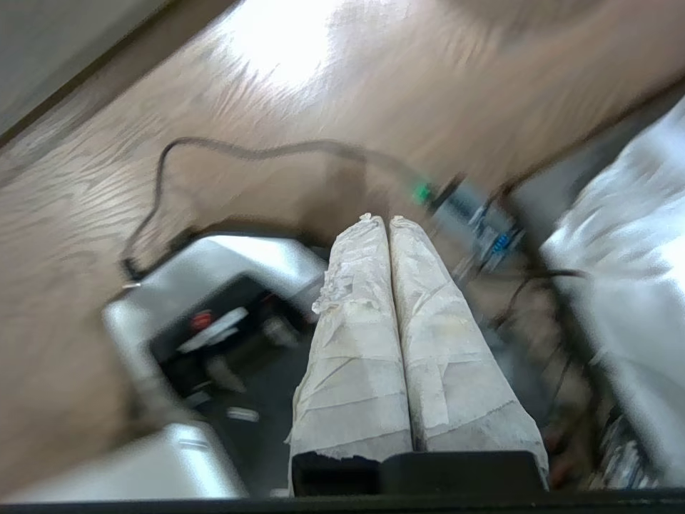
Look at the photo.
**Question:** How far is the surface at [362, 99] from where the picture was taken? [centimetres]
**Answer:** 95.5 cm

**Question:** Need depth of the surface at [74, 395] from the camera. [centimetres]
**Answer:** 115.3 cm

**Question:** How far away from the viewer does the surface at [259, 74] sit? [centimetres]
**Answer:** 92.5 cm

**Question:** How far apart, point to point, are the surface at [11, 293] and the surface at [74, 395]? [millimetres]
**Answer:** 300 mm

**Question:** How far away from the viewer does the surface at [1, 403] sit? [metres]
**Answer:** 1.146 m

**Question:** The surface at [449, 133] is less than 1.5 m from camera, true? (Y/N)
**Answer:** Y

